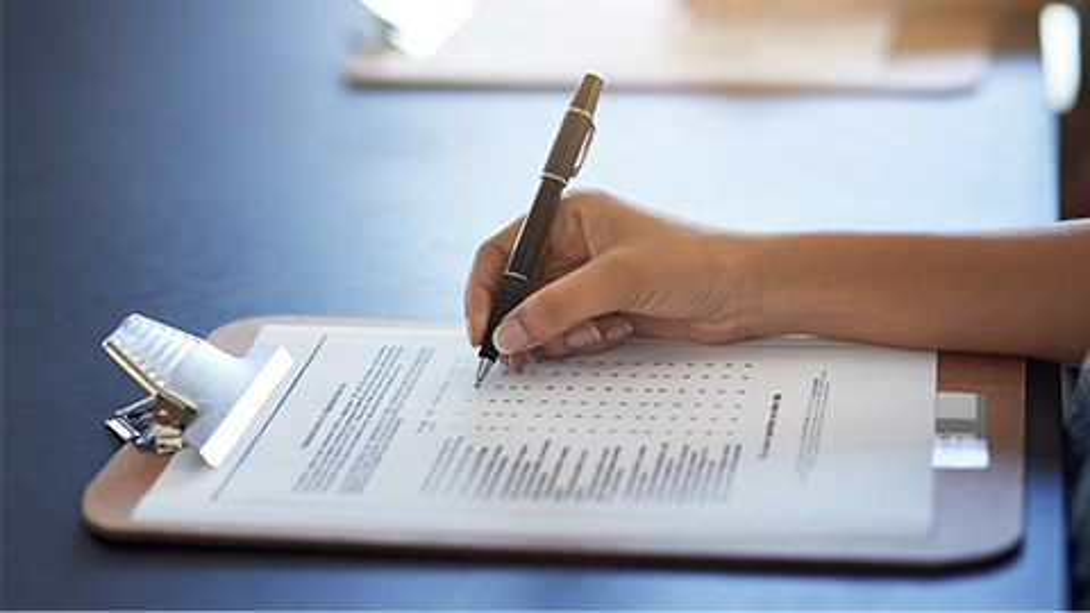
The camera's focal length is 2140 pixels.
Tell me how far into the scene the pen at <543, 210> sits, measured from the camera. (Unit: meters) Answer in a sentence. The pen at <543, 210> has a depth from the camera of 0.837 meters.
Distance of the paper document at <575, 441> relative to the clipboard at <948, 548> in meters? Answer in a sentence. The 3D distance between the clipboard at <948, 548> and the paper document at <575, 441> comes to 0.139 meters.
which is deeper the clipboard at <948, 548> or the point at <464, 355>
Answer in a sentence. Given the clipboard at <948, 548> and the point at <464, 355>, the farther one from the lens is the point at <464, 355>.
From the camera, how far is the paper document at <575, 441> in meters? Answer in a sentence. The distance between the lens and the paper document at <575, 441> is 0.748 meters.
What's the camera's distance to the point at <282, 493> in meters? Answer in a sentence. The z-distance from the camera to the point at <282, 493> is 0.726 meters.
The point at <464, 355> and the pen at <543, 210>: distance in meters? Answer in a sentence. The vector from the point at <464, 355> to the pen at <543, 210> has a length of 0.066 meters.
